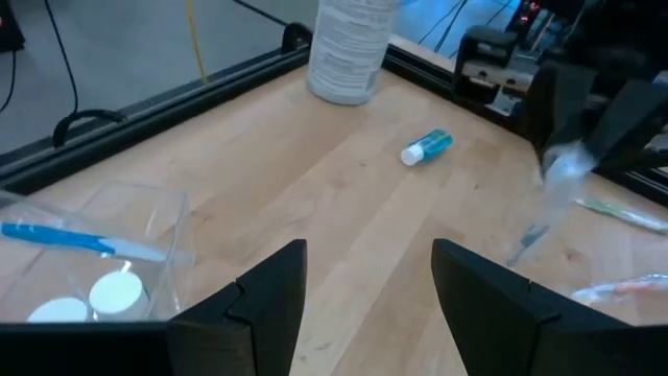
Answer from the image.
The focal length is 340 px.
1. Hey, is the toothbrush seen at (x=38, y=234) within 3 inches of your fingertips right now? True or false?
false
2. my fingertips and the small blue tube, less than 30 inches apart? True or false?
true
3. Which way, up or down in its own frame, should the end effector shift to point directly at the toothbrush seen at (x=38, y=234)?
down
